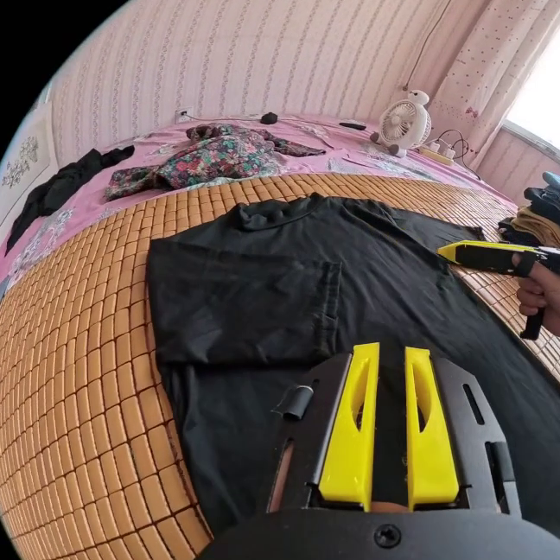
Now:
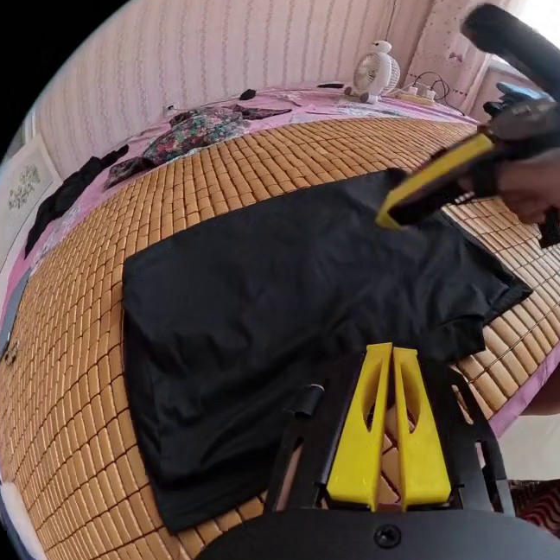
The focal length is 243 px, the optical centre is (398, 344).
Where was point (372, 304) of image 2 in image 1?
hidden
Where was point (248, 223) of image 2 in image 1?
[337, 326]
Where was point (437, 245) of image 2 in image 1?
[517, 365]
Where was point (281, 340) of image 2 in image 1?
hidden
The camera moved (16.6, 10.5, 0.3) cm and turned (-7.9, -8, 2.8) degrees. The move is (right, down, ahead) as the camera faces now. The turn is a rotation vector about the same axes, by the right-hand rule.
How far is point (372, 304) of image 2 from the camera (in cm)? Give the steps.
In image 1: hidden, so can't triangulate
Depth ≈ 23.3 cm
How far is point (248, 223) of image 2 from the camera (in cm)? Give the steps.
In image 1: (337, 326)
Lens distortion: too large to triangulate
Depth ≈ 26.1 cm
